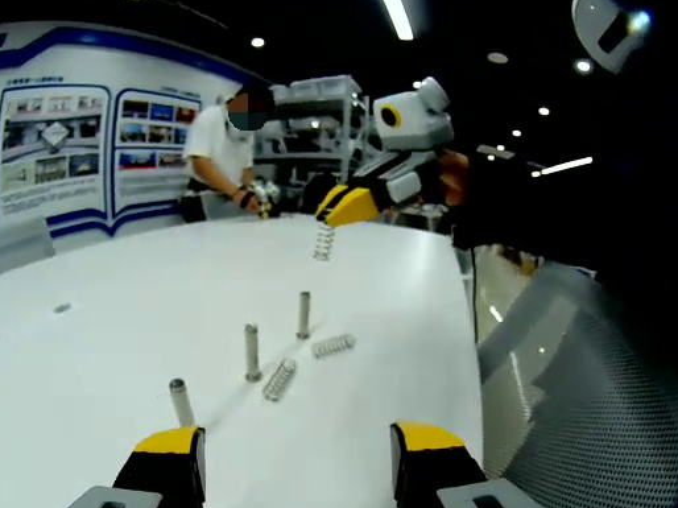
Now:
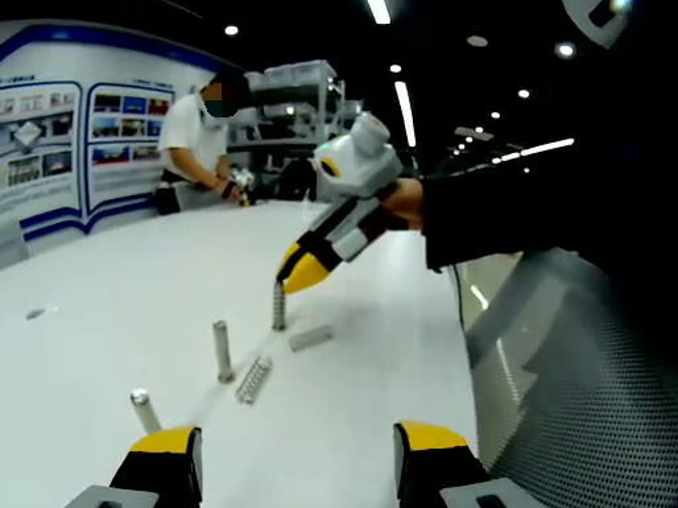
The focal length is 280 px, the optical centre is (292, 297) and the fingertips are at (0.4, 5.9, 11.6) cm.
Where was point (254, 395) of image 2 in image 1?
[279, 394]
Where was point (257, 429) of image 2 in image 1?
[278, 429]
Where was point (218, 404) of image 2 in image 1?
[243, 401]
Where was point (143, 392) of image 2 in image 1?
[180, 380]
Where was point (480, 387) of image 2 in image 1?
[491, 398]
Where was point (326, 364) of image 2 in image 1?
[345, 371]
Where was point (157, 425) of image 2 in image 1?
[189, 414]
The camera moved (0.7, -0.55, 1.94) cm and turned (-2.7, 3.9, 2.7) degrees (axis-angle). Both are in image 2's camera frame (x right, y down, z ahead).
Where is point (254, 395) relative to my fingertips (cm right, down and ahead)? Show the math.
Match in image 1: (279, 394)
Lens distortion: small
With the camera's turn undone = (279, 394) rotated by (2.7, -3.9, -2.7) degrees = (264, 381)
Parallax in y = 381 - 395 = -14 px
Pixels from centre = 381 - 297 = 84 px
Depth = (focal length * move down - pixels from centre * move ahead) / parallax = (280 * (-0.55) - 84 * 1.94) / (-14) = (-154 - 162.96) / (-14) = -316.96 / (-14) = 22.6 cm
Right of the camera: about -3.2 cm
Down from the camera: about 8.3 cm
From the fingertips = (right, down, depth) - fingertips = (-3.2, 8.3, 22.6) - (0.4, 5.9, 11.6) = (-3.6, 2.4, 11.0) cm
Between the fingers? no
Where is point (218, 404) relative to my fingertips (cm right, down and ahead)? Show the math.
Match in image 1: (243, 401)
Lens distortion: too large to triangulate
Depth by eye: about 21.6 cm
Right of the camera: about -6.2 cm
Down from the camera: about 8.9 cm
From the fingertips = (right, down, depth) - fingertips = (-6.2, 8.9, 21.6) - (0.4, 5.9, 11.6) = (-6.6, 3.0, 10.0) cm
Between the fingers? no
